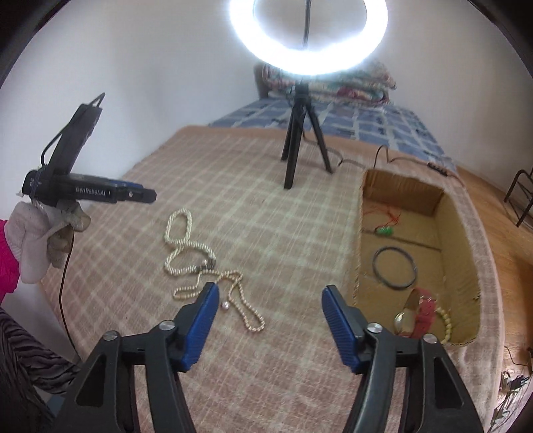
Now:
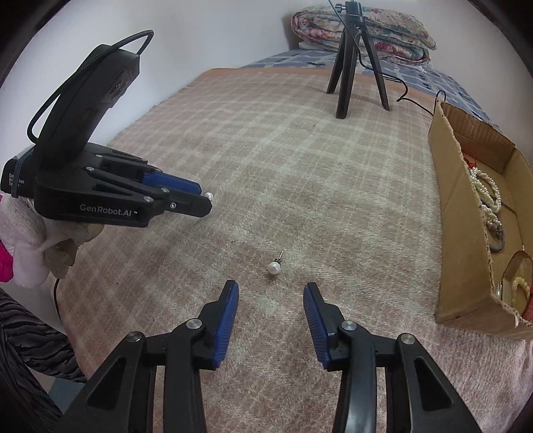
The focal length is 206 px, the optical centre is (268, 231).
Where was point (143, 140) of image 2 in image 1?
hidden
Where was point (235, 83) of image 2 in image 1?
[207, 147]
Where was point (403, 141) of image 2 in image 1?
[334, 206]
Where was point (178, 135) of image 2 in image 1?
[161, 202]
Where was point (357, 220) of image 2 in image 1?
[283, 277]
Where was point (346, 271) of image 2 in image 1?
[273, 309]
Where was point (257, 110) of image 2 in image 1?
[222, 183]
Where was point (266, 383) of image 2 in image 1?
[227, 375]
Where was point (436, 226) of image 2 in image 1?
[345, 276]
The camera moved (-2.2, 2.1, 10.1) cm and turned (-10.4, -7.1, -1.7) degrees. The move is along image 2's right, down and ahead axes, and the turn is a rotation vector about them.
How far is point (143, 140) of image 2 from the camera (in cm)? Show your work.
In image 1: hidden, so can't triangulate
Depth ≈ 31.0 cm
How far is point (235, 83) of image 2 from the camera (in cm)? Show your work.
In image 1: (207, 147)
Lens distortion: too large to triangulate
Depth ≈ 40.1 cm
